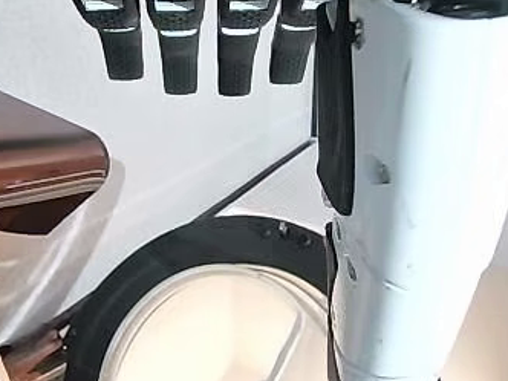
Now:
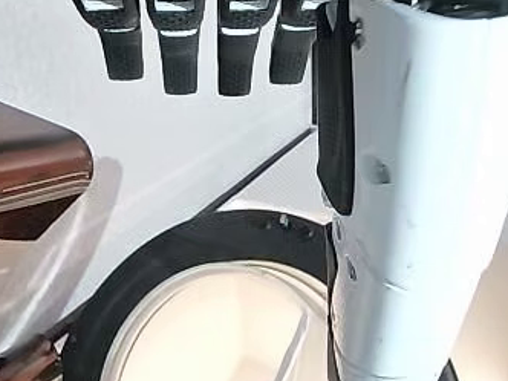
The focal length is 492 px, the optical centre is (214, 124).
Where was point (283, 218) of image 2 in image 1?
[282, 225]
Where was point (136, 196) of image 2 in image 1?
[137, 199]
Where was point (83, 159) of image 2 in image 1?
[100, 158]
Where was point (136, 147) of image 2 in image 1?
[140, 151]
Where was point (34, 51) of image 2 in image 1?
[48, 52]
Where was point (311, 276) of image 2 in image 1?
[307, 282]
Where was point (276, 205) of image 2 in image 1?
[275, 213]
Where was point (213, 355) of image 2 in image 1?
[208, 356]
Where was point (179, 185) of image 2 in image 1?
[179, 190]
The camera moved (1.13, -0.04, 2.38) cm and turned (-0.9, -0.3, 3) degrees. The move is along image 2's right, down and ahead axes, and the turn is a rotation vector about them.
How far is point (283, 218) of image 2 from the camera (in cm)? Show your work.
Same point in image 1: (282, 225)
Lens distortion: small
Corrected for the turn = (282, 225) rotated by (0.9, 0.3, -3) degrees = (289, 213)
Disparity in x = 289 − 283 = 6 px, too small to triangulate
Depth by eye ≈ 58.6 cm
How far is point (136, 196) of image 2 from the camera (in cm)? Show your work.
Same point in image 1: (137, 199)
Lens distortion: small
Corrected for the turn = (137, 199) rotated by (0.9, 0.3, -3) degrees = (144, 195)
Disparity in x = 144 − 136 = 8 px, too small to triangulate
Depth by eye ≈ 100.0 cm
